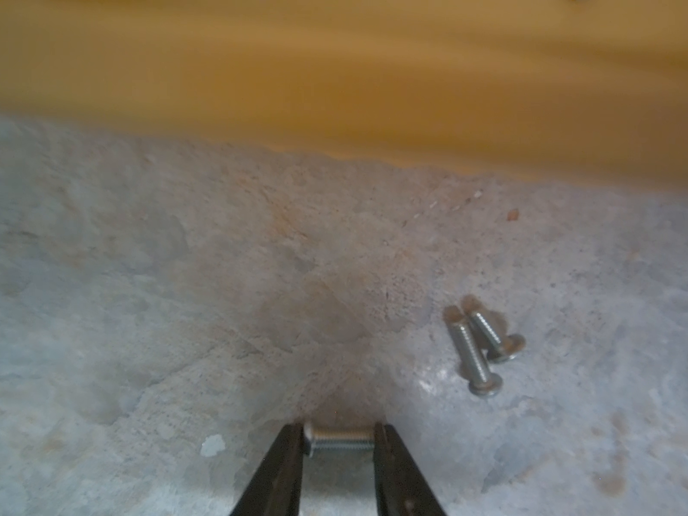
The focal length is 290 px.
camera to the single screw at (342, 434) distance pls
0.087 metres
What's the z-distance of the spot at pixel (439, 386) from the camera?
0.087 metres
Measure the straight-line distance from the spot at pixel (416, 191) to the spot at pixel (142, 449).
0.112 metres
How much is the distance from the spot at pixel (677, 404) to the single screw at (342, 434)?
0.105 metres
What's the distance to the spot at pixel (524, 398) from the camera position?
0.088 metres
How far off is the spot at pixel (399, 435) from the spot at pixel (524, 398)?
0.040 metres
Give me the range from the camera to the spot at pixel (399, 435).
0.089 metres
